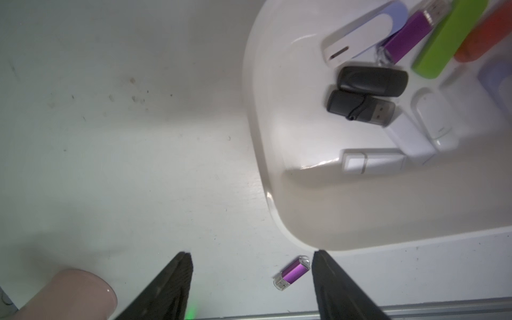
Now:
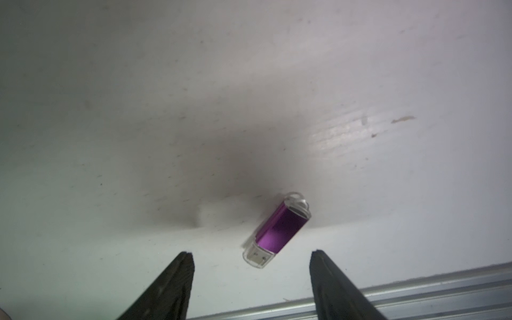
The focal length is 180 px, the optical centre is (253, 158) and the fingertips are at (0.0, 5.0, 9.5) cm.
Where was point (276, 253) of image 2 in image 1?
[290, 283]
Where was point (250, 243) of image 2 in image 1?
[278, 276]
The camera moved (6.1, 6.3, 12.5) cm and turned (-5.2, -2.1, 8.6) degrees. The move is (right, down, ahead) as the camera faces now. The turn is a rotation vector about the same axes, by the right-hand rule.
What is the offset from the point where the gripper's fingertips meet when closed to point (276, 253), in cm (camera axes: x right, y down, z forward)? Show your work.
Same point in image 1: (290, 283)
Lens distortion: small
With the camera's turn undone = (290, 283) rotated by (5.2, 2.1, -8.6) degrees = (311, 254)
Parallax in x = 311 - 276 = 35 px
Pixels from centre = 311 - 253 = 58 px
Depth = (focal length * move right - pixels from centre * move ahead) / parallax = (180 * 6.1 - 58 * 12.5) / 35 = (1098 - 725) / 35 = 373 / 35 = 10.7 cm
Right of the camera ~ 1.3 cm
Down from the camera ~ 5.3 cm
Offset = (right, down, depth) - fingertips = (1.3, 5.3, 10.7) - (0.0, 5.0, 9.5) = (1.3, 0.3, 1.2) cm
Between the fingers? maybe
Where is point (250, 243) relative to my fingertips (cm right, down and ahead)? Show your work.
Same point in image 1: (278, 276)
Lens distortion: small, but non-square pixels can throw off triangulation
Depth by eye ~ 11.7 cm
Right of the camera ~ -0.2 cm
Down from the camera ~ 5.2 cm
Offset = (right, down, depth) - fingertips = (-0.2, 5.2, 11.7) - (0.0, 5.0, 9.5) = (-0.2, 0.2, 2.2) cm
Between the fingers? no
